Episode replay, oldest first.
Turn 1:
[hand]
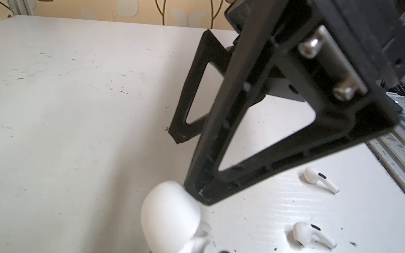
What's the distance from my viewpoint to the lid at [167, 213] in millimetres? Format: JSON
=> {"result_mm": 80}
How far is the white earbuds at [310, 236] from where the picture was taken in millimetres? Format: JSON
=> {"result_mm": 179}
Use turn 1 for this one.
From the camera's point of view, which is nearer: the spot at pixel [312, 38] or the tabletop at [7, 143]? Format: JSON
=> {"result": "spot at pixel [312, 38]"}
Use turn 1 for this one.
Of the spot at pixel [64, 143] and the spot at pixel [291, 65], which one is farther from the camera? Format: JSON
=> {"result": "spot at pixel [64, 143]"}
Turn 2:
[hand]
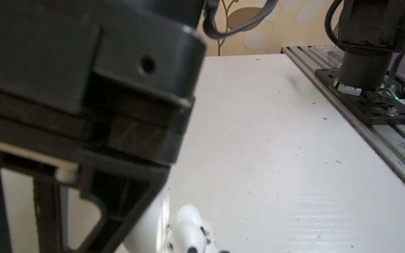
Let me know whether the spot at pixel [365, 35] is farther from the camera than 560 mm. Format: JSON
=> {"result": false}
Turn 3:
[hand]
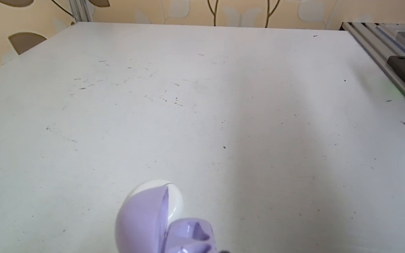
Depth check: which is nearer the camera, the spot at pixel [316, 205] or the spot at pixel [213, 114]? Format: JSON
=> {"result": "spot at pixel [316, 205]"}
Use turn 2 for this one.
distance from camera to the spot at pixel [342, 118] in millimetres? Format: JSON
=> {"result_mm": 346}
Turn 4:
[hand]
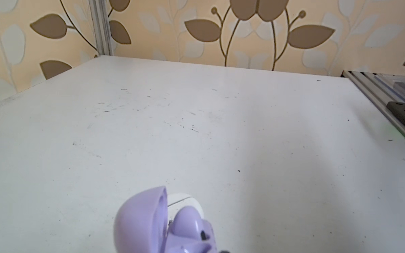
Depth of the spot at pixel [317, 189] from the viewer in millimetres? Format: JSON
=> {"result_mm": 265}
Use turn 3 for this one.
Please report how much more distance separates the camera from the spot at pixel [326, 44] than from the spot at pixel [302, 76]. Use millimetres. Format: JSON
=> {"result_mm": 95}
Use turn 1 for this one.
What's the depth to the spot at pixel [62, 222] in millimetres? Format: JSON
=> {"result_mm": 177}
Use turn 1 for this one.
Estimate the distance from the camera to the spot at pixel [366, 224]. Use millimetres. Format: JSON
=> {"result_mm": 203}
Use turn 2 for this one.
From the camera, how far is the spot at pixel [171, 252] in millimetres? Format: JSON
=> {"result_mm": 76}
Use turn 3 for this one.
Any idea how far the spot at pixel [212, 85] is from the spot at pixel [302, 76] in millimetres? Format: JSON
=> {"result_mm": 154}
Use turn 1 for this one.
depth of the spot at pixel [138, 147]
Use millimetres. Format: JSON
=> {"result_mm": 249}
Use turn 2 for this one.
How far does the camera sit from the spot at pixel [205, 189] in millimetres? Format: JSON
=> {"result_mm": 239}
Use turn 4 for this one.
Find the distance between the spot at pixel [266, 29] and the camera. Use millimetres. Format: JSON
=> {"result_mm": 649}
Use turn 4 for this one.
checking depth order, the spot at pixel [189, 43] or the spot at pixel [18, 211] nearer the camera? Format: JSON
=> {"result": "spot at pixel [18, 211]"}
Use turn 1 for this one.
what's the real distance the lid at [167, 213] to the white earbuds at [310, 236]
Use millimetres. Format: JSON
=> {"result_mm": 148}
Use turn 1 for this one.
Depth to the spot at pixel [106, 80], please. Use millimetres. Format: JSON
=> {"result_mm": 358}
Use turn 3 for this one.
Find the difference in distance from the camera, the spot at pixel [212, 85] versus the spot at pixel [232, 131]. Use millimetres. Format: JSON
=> {"result_mm": 85}
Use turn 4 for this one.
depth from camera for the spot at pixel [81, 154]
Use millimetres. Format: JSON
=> {"result_mm": 297}
